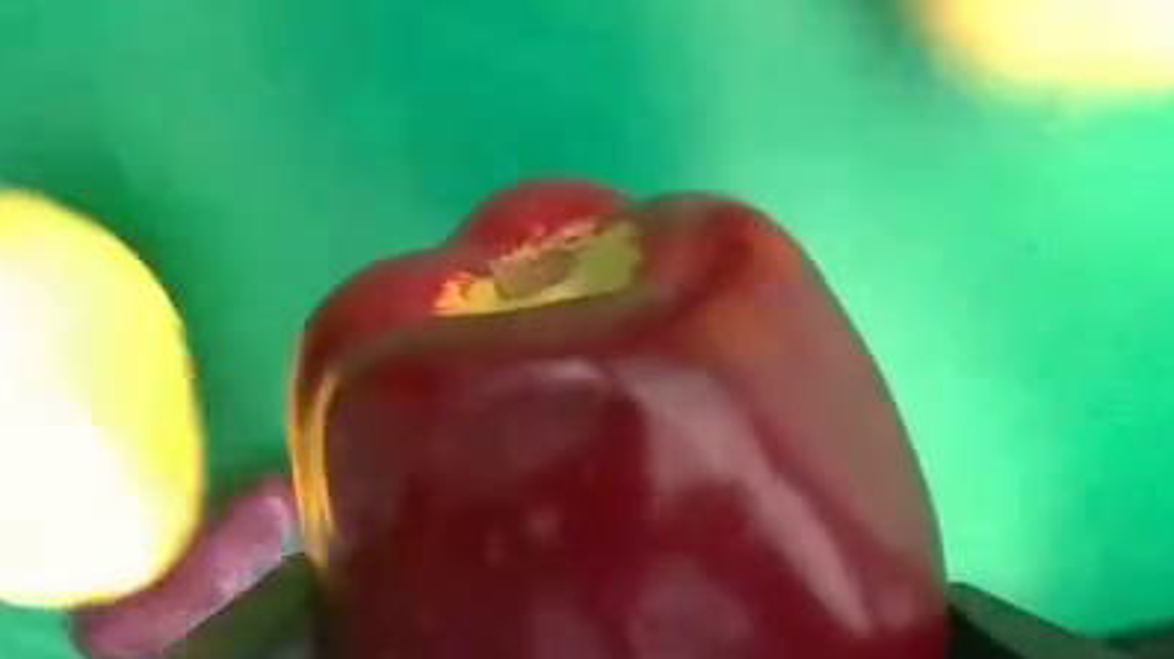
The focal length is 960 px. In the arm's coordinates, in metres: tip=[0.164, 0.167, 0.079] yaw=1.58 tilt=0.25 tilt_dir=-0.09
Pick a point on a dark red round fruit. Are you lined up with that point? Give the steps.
Dark red round fruit: pixel (610, 586)
Going straight down, the gripper lands at: (662, 606)
Gap right in the picture ≈ -0.007 m
Gap up in the picture ≈ 0.025 m
Picture right, in the arm's axes = (cos(yaw), sin(yaw)) = (cos(1.58), sin(1.58)) = (-0.009, 1.000)
Picture up, in the arm's axes = (-sin(yaw), cos(yaw)) = (-1.000, -0.009)
Move = gap right · picture right + gap up · picture up = -0.007 · (-0.009, 1.000) + 0.025 · (-1.000, -0.009) = (-0.025, -0.007) m
Goal = tip + move = (0.164, 0.167) + (-0.025, -0.007) = (0.139, 0.160) m
Length of the move = √((-0.025)² + (-0.007)²) = 0.026 m
Lined up (within 0.02 m)? 0.026 ≥ 0.02, so no
